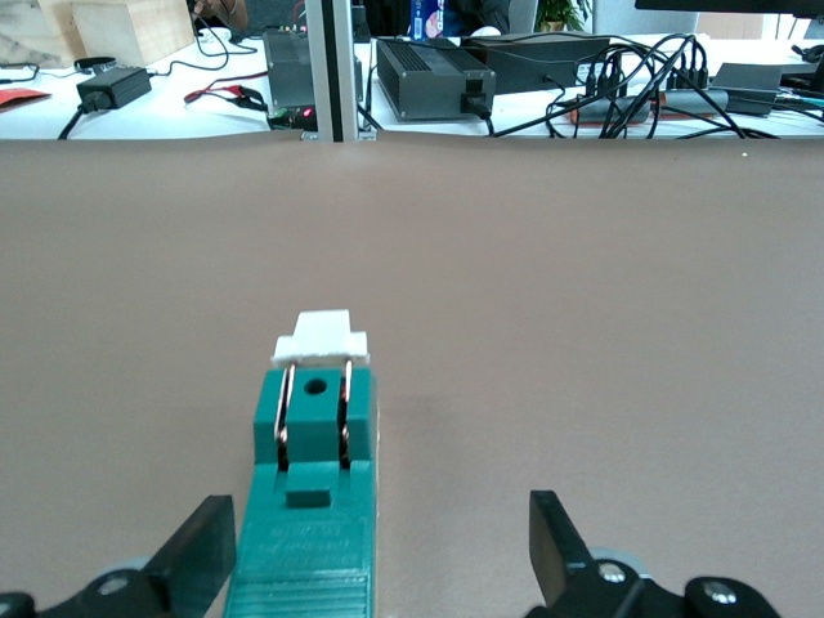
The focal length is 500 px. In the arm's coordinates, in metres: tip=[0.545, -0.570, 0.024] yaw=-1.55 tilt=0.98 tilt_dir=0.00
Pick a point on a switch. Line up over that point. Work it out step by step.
Switch: at (309, 516)
Going straight down, the gripper lands at: (386, 546)
Gap right in the image ≈ -0.023 m
Gap up in the image ≈ -0.007 m, after correcting for the viewing angle (in raw pixels, the point is above the landing spot)
Image right, in the arm's axes = (cos(yaw), sin(yaw)) = (cos(-1.55), sin(-1.55)) = (0.021, -1.000)
Image up, in the arm's axes = (-sin(yaw), cos(yaw)) = (1.000, 0.021)
Move = gap right · image right + gap up · image up = -0.023 · (0.021, -1.000) + (-0.007) · (1.000, 0.021) = (-0.007, 0.023) m
Goal = tip + move = (0.545, -0.570) + (-0.007, 0.023) = (0.538, -0.547) m
Distance to move = √((-0.007)² + 0.023²) = 0.024 m
Lined up already (within 0.02 m)? 0.024 ≥ 0.02, so no
